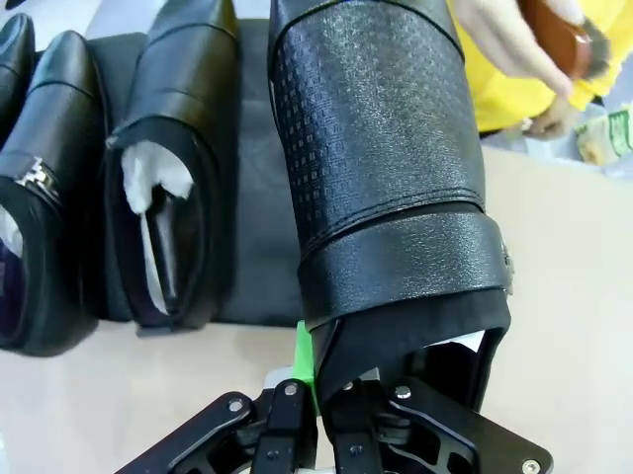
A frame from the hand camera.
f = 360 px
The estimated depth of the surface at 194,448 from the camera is 8.0 centimetres.
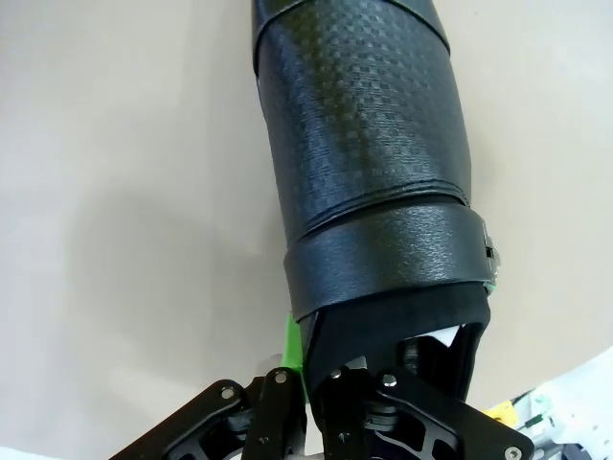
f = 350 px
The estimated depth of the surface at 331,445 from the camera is 7.5 centimetres.
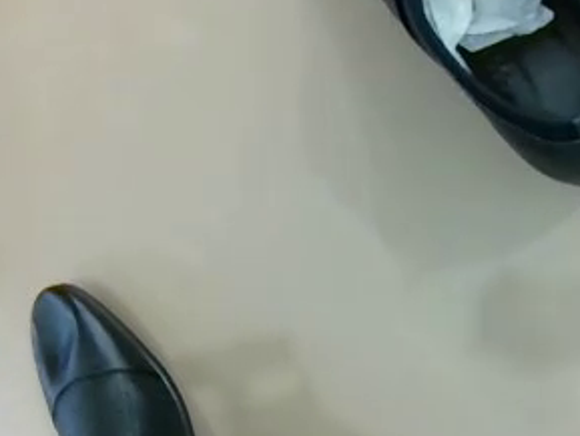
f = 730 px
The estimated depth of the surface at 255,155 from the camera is 42.8 centimetres.
